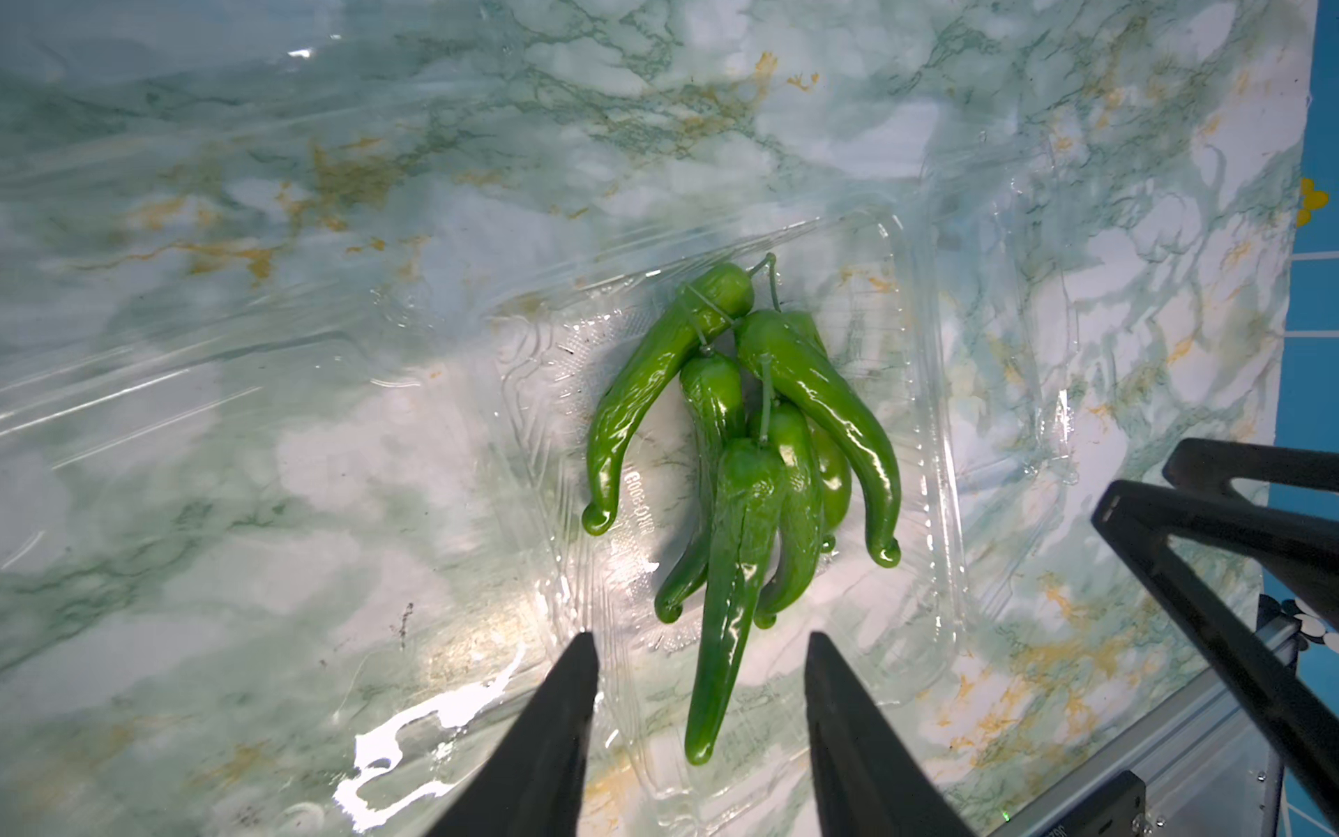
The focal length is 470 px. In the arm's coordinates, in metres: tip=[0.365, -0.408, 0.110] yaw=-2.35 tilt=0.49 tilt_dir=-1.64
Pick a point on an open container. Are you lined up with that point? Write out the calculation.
Open container: at (933, 405)
Where the gripper would land: (603, 507)
Gap right in the picture ≈ 0.161 m
Gap up in the picture ≈ 0.024 m
Picture right, in the arm's axes = (cos(yaw), sin(yaw)) = (cos(-2.35), sin(-2.35)) = (-0.703, -0.711)
Picture up, in the arm's axes = (-sin(yaw), cos(yaw)) = (0.711, -0.703)
Move = gap right * picture right + gap up * picture up = 0.161 * (-0.703, -0.711) + 0.024 * (0.711, -0.703) = (-0.096, -0.131) m
Target = tip + move = (0.365, -0.408) + (-0.096, -0.131) = (0.269, -0.539) m
Distance to move = sqrt((-0.096)^2 + (-0.131)^2) = 0.162 m
Lined up (within 0.02 m)? 0.162 >= 0.02, so no
